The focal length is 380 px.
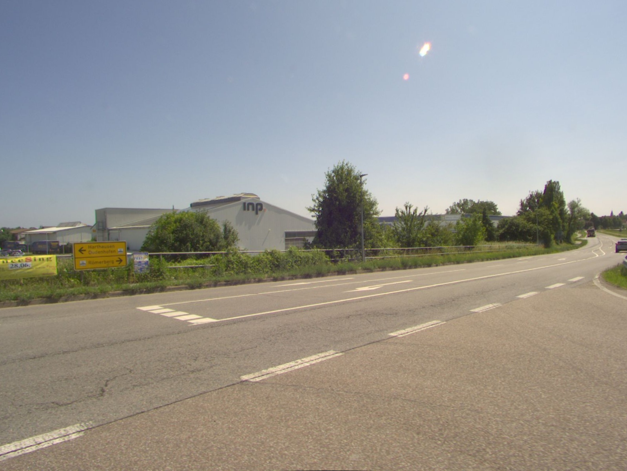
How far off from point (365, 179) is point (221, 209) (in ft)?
108

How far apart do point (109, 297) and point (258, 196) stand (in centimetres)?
4870

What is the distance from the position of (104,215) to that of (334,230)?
5129cm

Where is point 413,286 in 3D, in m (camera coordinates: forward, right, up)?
(13.86, 3.63, -1.77)

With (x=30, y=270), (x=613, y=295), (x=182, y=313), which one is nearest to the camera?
(x=182, y=313)

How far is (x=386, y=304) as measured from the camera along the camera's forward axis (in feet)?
31.4

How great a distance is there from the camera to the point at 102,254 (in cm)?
1528

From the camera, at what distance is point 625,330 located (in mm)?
6349

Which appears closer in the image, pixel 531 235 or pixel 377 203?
pixel 377 203

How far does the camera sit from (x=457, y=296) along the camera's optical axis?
1090cm

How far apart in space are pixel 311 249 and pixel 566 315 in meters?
18.0

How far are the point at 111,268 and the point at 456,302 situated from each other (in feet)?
43.4

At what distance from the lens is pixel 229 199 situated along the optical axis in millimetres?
61122

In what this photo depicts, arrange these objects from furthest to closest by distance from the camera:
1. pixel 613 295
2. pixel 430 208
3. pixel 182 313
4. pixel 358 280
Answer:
1. pixel 430 208
2. pixel 358 280
3. pixel 613 295
4. pixel 182 313

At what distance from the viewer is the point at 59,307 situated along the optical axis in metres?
10.1

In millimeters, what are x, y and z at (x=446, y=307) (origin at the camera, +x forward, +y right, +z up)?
(9147, 3228, -1660)

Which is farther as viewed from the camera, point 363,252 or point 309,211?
point 309,211

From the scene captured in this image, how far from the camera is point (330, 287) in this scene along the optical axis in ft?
46.4

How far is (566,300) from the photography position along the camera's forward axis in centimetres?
987

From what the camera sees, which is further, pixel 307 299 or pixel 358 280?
pixel 358 280

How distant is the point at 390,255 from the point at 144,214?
166ft

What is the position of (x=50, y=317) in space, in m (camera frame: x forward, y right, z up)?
(8.70, -5.82, -1.74)

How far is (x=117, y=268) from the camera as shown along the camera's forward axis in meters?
16.0
